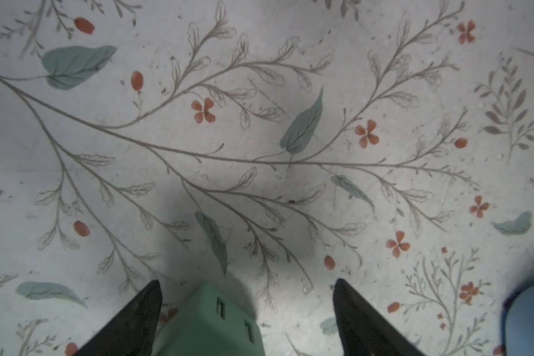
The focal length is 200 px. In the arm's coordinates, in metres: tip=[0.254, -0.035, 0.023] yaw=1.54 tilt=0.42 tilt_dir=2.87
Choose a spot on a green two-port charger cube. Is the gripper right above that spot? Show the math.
Green two-port charger cube: at (209, 329)
Spot straight below the gripper: (242, 276)
Offset right in the picture ≈ -0.016 m
Offset up in the picture ≈ -0.006 m
Picture right, in the arm's axes = (cos(yaw), sin(yaw)) = (cos(1.54), sin(1.54)) = (0.031, 1.000)
Picture up, in the arm's axes = (-sin(yaw), cos(yaw)) = (-1.000, 0.031)
Move = offset right × picture right + offset up × picture up = -0.016 × (0.031, 1.000) + (-0.006) × (-1.000, 0.031) = (0.006, -0.016) m
Target = tip + move = (0.254, -0.035) + (0.006, -0.016) = (0.260, -0.051) m
Length of the move = √(0.006² + (-0.016)²) = 0.017 m
Lined up (within 0.02 m)? 0.017 < 0.02, so yes
